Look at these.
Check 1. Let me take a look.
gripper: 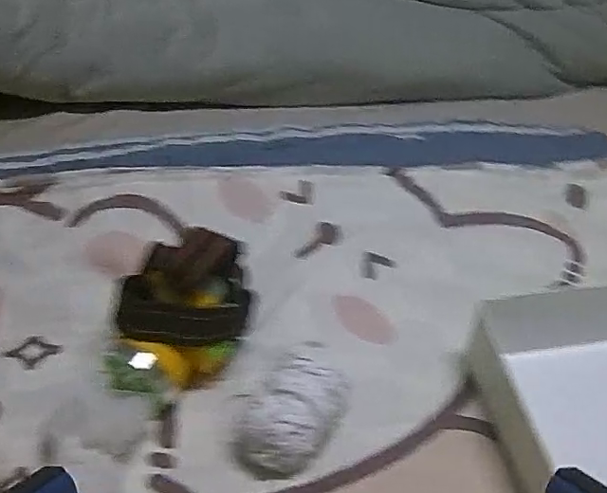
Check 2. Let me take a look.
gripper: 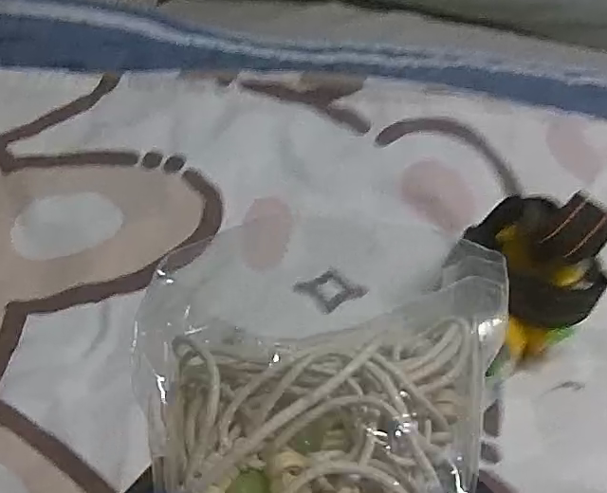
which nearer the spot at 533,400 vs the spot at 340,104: The spot at 533,400
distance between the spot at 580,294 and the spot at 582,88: 25.6 cm
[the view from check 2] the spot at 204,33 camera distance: 51.3 cm
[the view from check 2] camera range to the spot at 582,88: 51.4 cm
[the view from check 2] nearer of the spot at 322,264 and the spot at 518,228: The spot at 518,228
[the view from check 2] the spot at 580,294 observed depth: 32.1 cm
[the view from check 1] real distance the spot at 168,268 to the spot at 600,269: 36.0 cm
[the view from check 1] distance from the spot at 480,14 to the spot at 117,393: 58.2 cm
